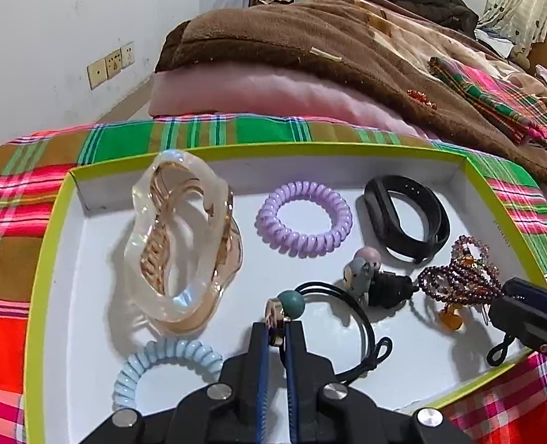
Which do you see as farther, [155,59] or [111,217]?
[155,59]

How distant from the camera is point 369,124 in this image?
34.8cm

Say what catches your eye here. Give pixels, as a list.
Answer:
- black hair tie (358, 322)

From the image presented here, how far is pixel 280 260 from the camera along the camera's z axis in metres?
0.16

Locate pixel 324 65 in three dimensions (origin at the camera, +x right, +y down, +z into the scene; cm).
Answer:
(6.1, -19.0, 33.3)

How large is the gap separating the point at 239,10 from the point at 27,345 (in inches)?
18.81

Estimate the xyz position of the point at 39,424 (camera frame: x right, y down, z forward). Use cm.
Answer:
(-9.1, 7.4, 7.2)

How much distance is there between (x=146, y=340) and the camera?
126 millimetres

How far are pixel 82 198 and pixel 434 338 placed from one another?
8.65 inches

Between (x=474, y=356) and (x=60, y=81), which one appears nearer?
(x=474, y=356)

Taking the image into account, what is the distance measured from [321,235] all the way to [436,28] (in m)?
1.63

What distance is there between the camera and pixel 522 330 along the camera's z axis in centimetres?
10.6

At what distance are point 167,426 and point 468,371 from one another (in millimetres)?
154

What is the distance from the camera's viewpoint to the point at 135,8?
2.850 ft

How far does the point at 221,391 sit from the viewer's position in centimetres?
7.5

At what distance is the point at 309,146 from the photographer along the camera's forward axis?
18.2cm

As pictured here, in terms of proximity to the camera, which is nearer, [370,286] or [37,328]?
[37,328]

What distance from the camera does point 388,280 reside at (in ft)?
0.46
